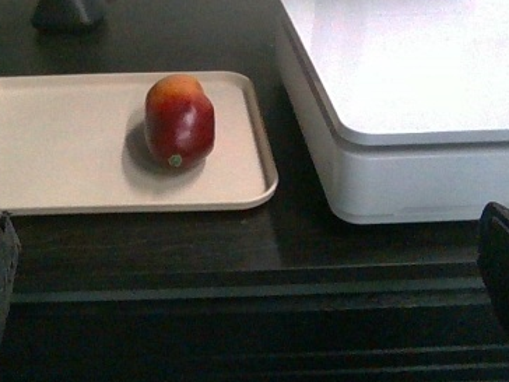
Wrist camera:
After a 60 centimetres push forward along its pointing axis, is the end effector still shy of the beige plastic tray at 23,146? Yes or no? No.
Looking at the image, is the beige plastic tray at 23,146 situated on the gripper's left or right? left
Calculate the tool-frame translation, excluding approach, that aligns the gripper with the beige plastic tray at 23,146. 16.2 centimetres left, 21.5 centimetres down.
